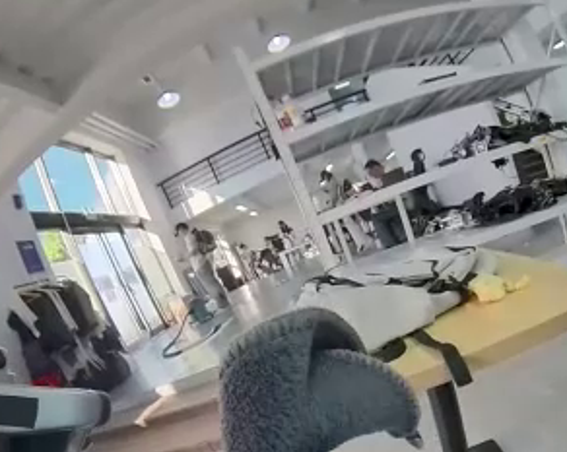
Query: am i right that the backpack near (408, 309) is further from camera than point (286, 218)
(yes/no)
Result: No.
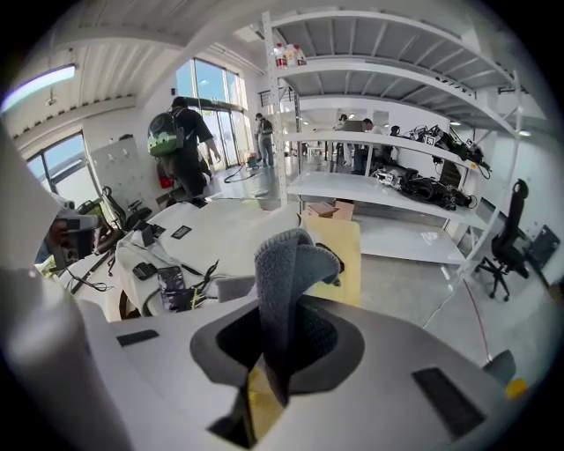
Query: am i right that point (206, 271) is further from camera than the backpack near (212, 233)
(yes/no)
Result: No.
